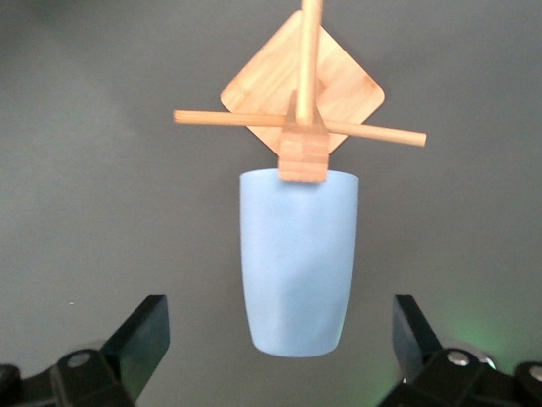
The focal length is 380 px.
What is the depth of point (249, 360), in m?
0.627
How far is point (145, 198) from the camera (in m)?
0.555
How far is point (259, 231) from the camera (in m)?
0.222
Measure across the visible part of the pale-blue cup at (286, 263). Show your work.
Physical size ≈ 6.8 cm
Edge pixels: (242, 263), (352, 263)
Apparent size = 352 − 242 = 110 px
